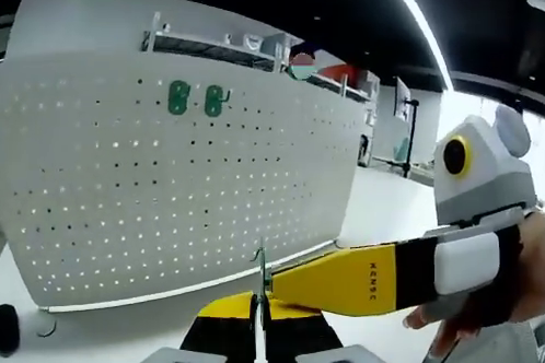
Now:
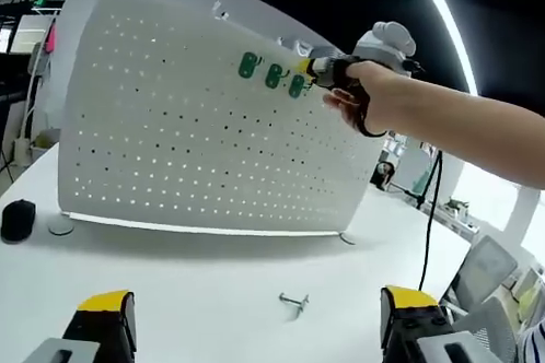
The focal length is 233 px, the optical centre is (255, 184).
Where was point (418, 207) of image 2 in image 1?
[405, 175]
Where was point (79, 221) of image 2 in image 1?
[61, 314]
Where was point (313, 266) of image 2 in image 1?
hidden
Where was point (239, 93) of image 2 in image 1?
[176, 136]
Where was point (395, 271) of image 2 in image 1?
hidden
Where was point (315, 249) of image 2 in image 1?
hidden
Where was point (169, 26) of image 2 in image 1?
[72, 81]
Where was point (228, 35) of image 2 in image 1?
[144, 68]
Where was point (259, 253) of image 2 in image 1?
hidden
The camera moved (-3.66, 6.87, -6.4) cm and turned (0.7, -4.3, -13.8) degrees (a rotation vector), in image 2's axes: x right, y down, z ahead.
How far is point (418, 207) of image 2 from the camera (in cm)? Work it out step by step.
Match in image 1: (405, 175)
Lens distortion: too large to triangulate
Depth ≈ 182.9 cm
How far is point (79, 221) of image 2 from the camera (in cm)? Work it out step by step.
Match in image 1: (61, 314)
Lens distortion: too large to triangulate
Depth ≈ 31.4 cm
